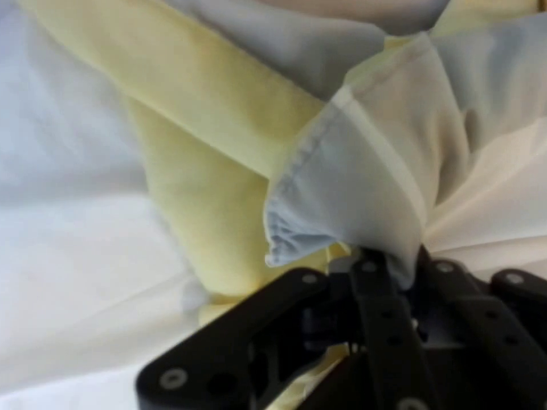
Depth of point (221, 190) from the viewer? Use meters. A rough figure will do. 0.23 meters
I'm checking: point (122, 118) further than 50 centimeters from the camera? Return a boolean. false
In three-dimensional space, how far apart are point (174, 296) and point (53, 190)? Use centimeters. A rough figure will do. 10 centimeters
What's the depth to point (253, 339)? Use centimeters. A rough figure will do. 10 centimeters
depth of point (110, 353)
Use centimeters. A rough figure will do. 30 centimeters
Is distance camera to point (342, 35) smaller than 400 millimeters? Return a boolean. true
